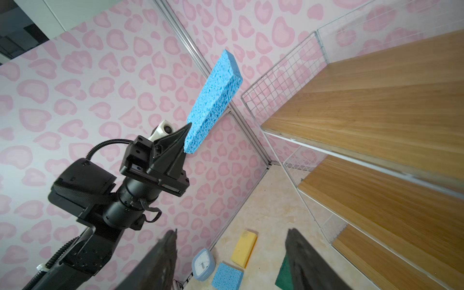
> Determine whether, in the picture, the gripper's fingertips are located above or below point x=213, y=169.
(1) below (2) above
1
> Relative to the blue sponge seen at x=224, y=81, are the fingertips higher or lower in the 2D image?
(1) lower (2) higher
1
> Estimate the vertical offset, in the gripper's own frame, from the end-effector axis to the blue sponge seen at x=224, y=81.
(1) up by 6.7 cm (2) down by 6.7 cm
1
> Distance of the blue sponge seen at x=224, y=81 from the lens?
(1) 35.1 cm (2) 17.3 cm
2
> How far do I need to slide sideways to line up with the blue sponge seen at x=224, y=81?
left by 0.4 cm
